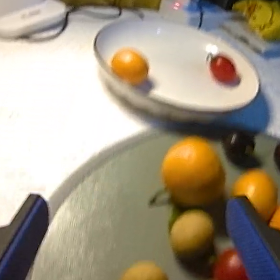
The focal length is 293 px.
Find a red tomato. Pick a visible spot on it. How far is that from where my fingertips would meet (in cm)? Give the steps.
Where the fingertips would meet: at (134, 202), depth: about 13.1 cm
Red tomato: at (222, 68), depth: about 30.4 cm
Forward = object depth - fingertip depth = 30.4 - 13.1 = 17.3 cm
Right of the fingertips: about 9.5 cm
Down from the fingertips: about -9.8 cm
Distance = sqrt(forward^2 + right^2 + down^2) = sqrt(17.3^2 + 9.5^2 + (-9.8)^2) = 22.0 cm
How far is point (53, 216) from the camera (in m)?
0.168
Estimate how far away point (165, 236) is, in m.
0.173
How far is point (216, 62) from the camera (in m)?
0.306
